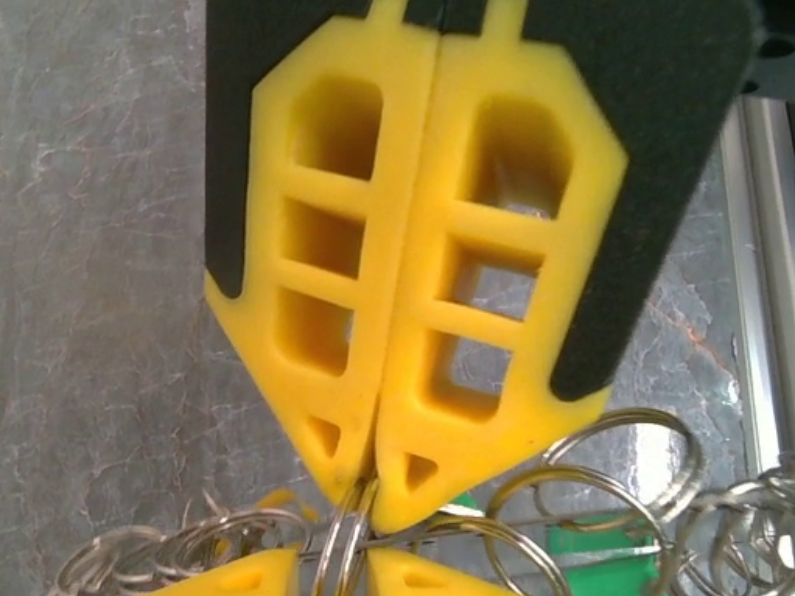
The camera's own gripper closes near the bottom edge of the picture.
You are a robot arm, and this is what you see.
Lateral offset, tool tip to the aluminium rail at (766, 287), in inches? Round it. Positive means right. 7
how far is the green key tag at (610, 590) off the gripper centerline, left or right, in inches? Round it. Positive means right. 4
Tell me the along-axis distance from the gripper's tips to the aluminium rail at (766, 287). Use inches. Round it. 7
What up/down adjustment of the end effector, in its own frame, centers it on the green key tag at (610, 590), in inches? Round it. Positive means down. 3
